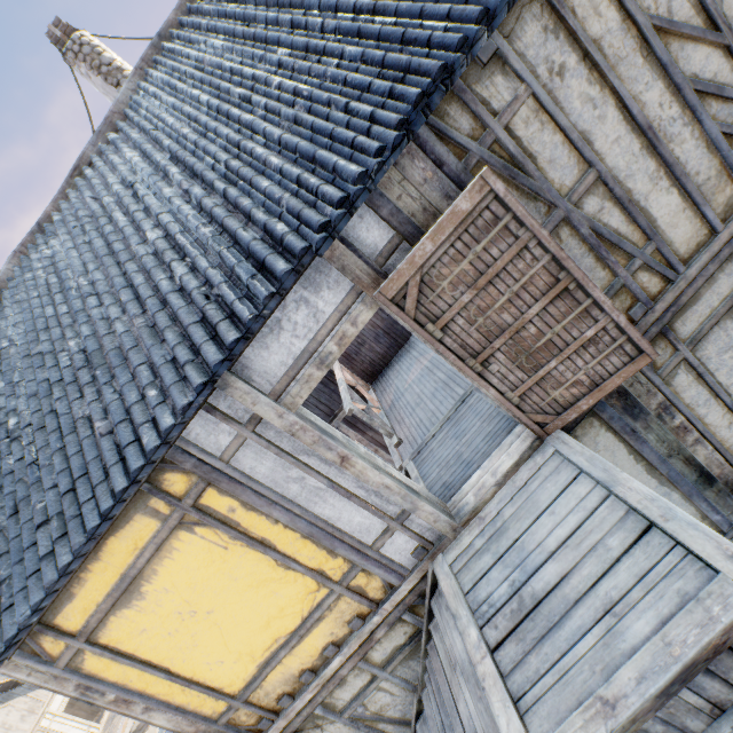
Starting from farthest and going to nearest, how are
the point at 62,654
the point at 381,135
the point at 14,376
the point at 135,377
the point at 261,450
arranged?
the point at 14,376
the point at 62,654
the point at 261,450
the point at 135,377
the point at 381,135

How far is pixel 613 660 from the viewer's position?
2197 millimetres

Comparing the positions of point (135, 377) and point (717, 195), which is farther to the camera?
point (717, 195)

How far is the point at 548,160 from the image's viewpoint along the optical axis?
9.84ft

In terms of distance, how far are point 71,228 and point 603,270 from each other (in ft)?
19.1

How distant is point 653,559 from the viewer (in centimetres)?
234

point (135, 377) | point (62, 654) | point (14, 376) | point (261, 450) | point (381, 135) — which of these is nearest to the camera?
point (381, 135)

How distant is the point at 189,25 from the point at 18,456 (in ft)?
16.9

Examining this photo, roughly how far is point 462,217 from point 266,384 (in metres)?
2.05

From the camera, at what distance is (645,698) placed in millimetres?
1982

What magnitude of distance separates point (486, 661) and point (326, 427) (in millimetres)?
2195

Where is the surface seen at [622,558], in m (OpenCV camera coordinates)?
(1.73, 1.30, 2.48)

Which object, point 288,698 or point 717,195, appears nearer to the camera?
point 717,195

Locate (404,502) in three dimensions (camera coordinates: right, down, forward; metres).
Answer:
(0.38, 1.33, 3.59)

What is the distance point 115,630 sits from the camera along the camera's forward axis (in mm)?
3559

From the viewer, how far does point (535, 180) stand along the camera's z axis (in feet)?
9.84

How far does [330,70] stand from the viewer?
2.64 m

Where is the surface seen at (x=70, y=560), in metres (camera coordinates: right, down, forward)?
(-2.12, 1.39, 2.62)

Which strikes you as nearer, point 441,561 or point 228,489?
point 228,489

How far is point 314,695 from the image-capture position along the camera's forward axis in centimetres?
407

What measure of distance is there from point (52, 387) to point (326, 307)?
273cm

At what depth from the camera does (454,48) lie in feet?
7.00

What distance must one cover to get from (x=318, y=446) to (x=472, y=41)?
304 cm
